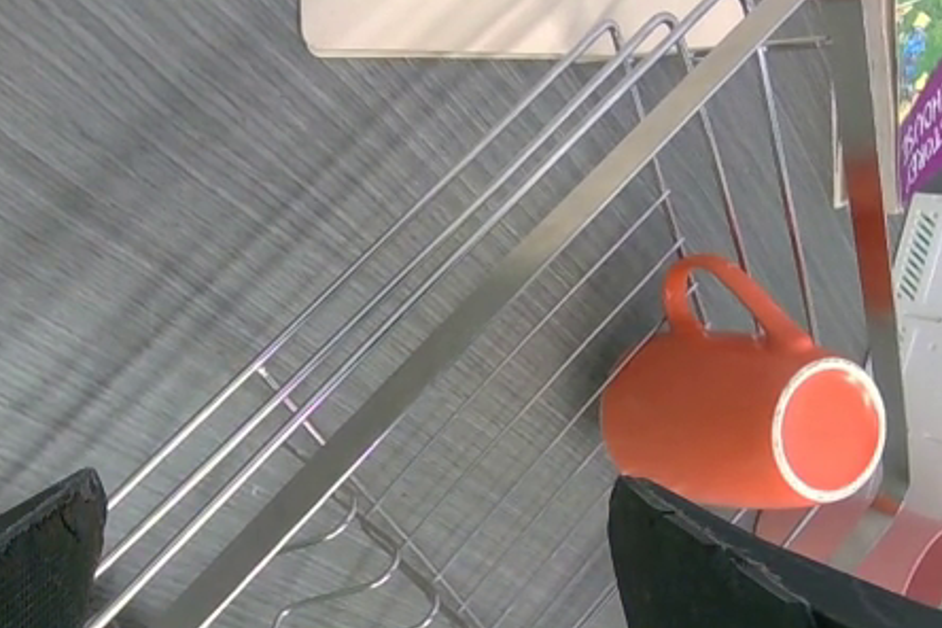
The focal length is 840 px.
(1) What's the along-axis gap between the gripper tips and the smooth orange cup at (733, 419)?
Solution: around 124 millimetres
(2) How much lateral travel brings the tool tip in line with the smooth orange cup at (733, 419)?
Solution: right: 145 millimetres
